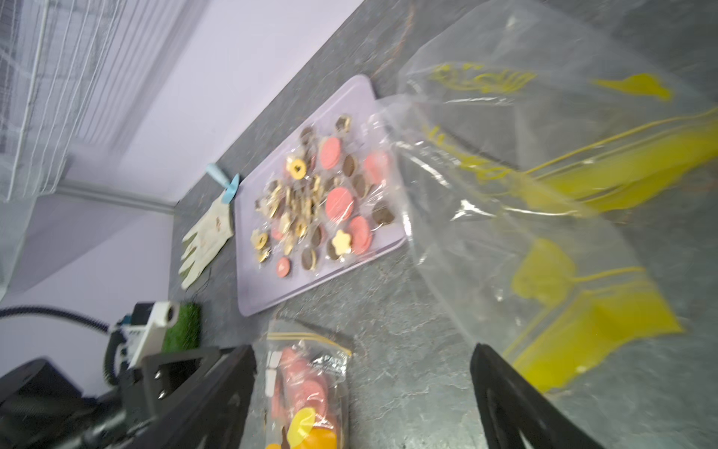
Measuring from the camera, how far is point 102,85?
494mm

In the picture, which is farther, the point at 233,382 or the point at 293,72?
the point at 293,72

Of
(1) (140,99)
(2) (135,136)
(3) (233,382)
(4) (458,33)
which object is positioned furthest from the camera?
(2) (135,136)

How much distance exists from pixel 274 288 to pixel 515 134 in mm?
399

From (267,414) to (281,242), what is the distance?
0.794 ft

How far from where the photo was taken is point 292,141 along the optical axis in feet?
1.57

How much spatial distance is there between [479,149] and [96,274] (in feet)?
3.15

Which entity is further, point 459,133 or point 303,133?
point 303,133

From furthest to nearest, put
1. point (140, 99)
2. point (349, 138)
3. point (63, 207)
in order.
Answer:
point (63, 207)
point (140, 99)
point (349, 138)

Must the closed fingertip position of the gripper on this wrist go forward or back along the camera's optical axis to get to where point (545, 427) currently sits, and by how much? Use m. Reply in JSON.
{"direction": "back", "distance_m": 0.035}

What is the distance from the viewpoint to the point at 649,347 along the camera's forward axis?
0.579ft

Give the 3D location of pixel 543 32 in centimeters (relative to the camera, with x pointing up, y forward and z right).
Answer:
(17.6, 25.5, 18.7)

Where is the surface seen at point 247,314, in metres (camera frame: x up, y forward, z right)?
(-0.164, 0.458, -0.206)

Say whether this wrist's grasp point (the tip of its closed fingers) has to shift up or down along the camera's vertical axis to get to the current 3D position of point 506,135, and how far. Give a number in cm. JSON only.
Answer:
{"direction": "up", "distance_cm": 12.9}

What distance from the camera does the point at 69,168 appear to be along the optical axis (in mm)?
658

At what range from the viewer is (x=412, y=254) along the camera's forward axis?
29.3 cm

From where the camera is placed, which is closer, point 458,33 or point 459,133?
point 459,133

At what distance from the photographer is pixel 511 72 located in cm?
26.6

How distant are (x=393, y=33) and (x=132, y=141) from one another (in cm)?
67.2

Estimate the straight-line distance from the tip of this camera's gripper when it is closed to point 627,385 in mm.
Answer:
217

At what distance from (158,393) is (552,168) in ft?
1.49

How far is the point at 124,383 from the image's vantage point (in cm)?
28.8

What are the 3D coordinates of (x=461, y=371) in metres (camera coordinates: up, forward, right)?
(-0.140, 0.246, 0.099)

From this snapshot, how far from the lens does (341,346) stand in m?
0.33

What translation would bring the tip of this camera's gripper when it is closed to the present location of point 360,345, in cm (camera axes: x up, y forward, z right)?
(-10.0, 22.3, 0.0)

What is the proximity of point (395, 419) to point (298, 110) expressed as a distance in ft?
1.59

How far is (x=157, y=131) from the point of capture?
0.61m
